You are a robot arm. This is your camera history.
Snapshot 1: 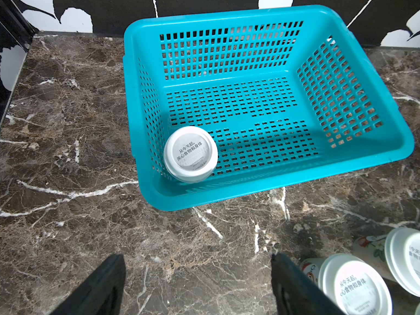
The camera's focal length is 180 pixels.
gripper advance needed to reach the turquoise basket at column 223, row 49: 12.3in.
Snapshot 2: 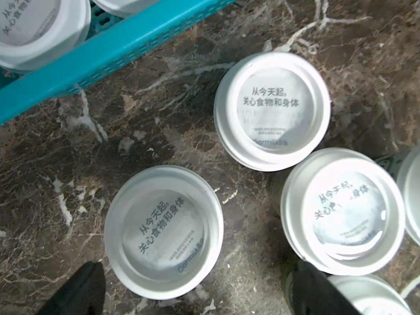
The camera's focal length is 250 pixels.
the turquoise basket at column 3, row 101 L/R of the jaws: Left.
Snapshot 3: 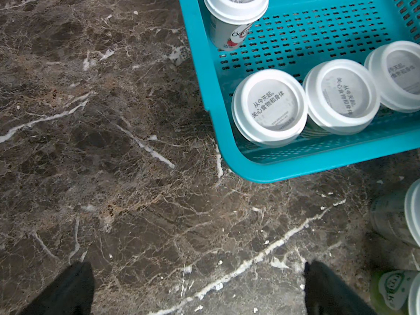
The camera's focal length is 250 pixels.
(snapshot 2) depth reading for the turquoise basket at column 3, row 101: 4.6in.
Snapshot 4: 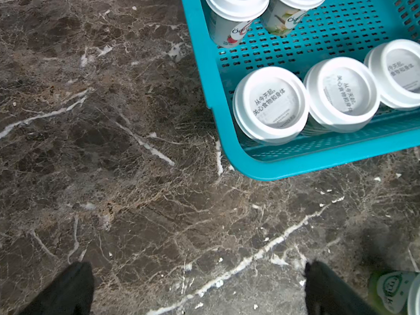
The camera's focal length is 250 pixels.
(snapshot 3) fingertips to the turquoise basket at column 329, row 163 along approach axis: 3.8in.
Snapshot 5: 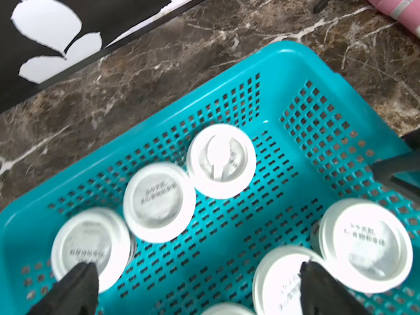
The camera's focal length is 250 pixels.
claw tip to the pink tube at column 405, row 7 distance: 17.5in.
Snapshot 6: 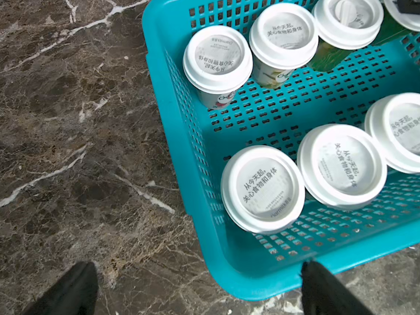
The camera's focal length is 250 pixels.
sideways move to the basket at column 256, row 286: Right 1.5in.
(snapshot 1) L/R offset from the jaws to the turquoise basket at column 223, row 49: Right 1.8in.
